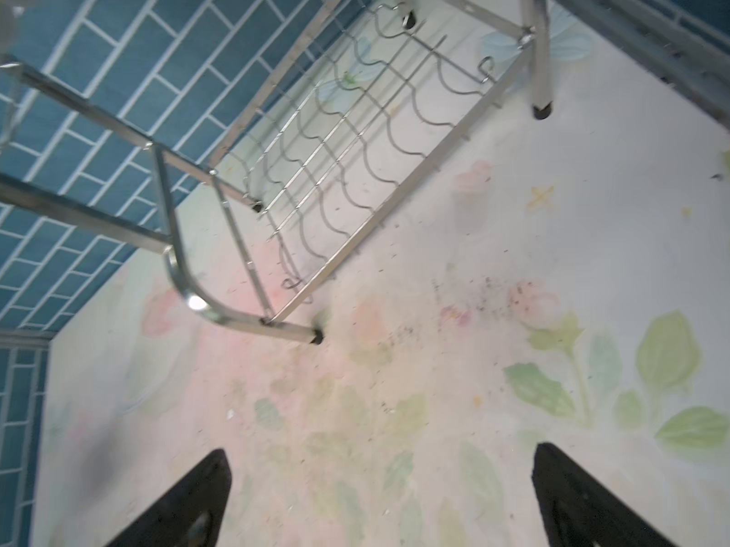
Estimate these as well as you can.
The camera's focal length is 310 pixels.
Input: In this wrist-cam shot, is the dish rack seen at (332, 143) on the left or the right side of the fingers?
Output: Left.
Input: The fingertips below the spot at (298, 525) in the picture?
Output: No.
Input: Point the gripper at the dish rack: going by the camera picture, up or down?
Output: I'd say up.
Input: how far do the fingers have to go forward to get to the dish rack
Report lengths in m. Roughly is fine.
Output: About 0.39 m.
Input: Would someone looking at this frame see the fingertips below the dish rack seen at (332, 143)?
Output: Yes.
